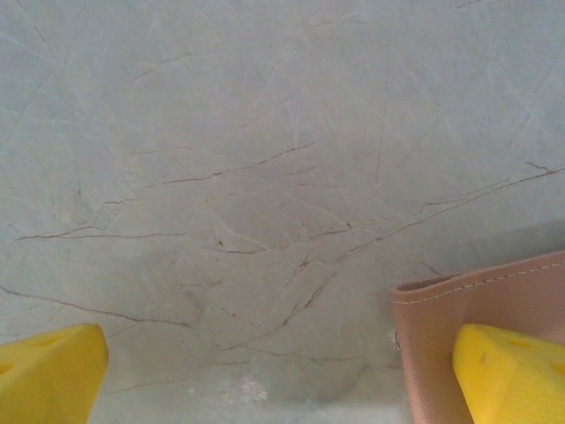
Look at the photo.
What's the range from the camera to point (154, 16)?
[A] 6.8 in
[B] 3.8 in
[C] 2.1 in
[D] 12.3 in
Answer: [B]
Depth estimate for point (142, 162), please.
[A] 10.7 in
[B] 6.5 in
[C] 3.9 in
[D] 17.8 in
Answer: [C]
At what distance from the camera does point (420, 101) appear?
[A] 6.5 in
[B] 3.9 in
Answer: [B]
